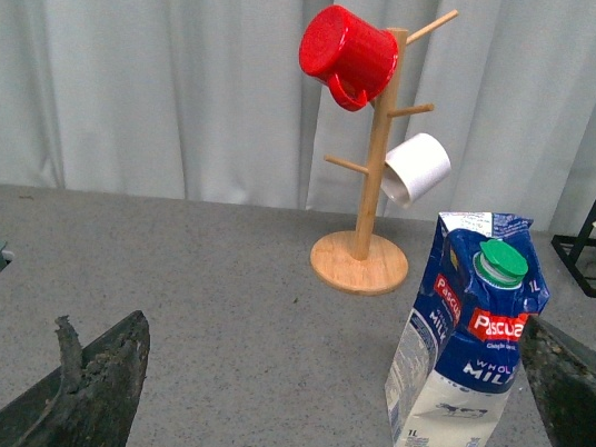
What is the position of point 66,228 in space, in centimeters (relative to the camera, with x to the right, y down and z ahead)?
(-33.2, 0.7, 62.7)

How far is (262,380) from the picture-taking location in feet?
1.395

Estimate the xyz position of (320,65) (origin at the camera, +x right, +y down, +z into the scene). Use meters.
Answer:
(0.021, -0.146, 0.418)

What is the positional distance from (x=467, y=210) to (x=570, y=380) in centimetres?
66.5

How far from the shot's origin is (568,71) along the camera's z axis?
0.593 metres

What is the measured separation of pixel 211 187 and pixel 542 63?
0.497 metres

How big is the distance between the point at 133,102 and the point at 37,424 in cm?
65.8

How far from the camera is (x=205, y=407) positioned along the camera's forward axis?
1.292 feet

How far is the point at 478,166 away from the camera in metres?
0.671

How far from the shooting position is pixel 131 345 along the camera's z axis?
0.087 meters

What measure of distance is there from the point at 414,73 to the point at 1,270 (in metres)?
0.589

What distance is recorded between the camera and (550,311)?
0.548 m

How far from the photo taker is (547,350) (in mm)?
90

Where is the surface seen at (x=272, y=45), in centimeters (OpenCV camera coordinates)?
(-3.3, -23.5, 59.8)

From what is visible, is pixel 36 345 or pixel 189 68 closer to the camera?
pixel 36 345

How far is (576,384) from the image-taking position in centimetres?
8.1

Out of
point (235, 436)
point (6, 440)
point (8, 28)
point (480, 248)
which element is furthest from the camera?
point (8, 28)

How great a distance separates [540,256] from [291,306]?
1.287 feet

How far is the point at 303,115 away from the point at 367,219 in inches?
7.72

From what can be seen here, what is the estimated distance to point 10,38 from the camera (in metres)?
0.627

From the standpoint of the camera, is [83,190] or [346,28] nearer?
[346,28]

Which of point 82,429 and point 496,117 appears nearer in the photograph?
point 82,429

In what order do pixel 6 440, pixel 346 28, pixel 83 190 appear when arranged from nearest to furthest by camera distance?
1. pixel 6 440
2. pixel 346 28
3. pixel 83 190
